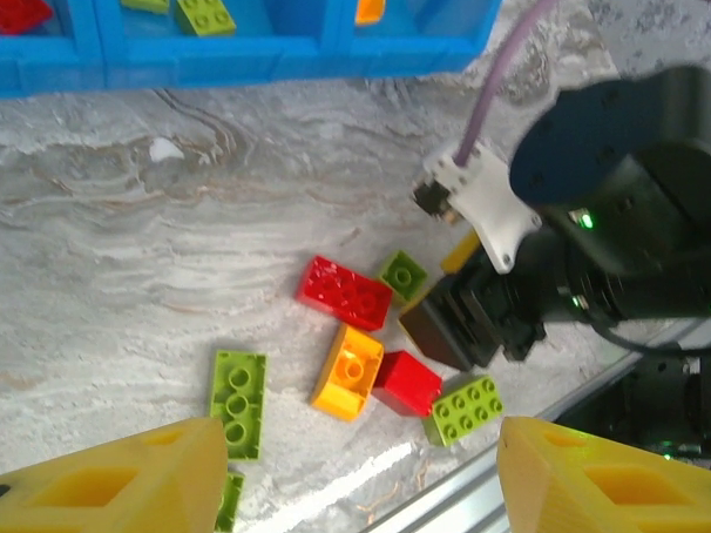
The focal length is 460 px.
For the TCP to aim directly at the blue tray at x=59, y=56, the required in-plane correction is 16.6 cm to the left and 6.9 cm up.
Measured along the approach axis, the fingertips are short of the blue tray at x=59, y=56 by 20.4 cm.
Projected onto the approach axis, the distance from the fingertips to the long green brick at x=238, y=380 comes to 15.9 cm.
The image puts the red lego at x=332, y=289 at a depth of 32.3 cm.
To line the gripper up with the red lego at x=332, y=289, it needs to move 2.0 cm to the left.
